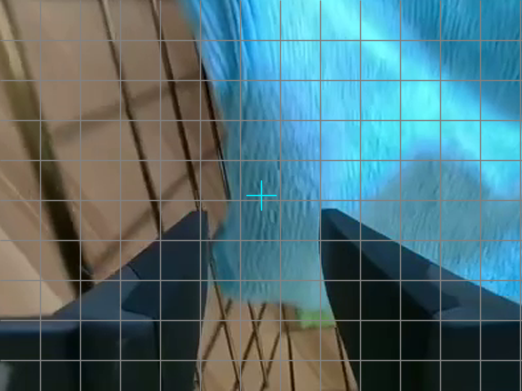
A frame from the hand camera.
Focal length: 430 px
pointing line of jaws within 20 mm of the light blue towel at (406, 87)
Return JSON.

{"estimate": false}

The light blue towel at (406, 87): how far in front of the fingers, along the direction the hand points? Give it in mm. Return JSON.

{"estimate_mm": 60}

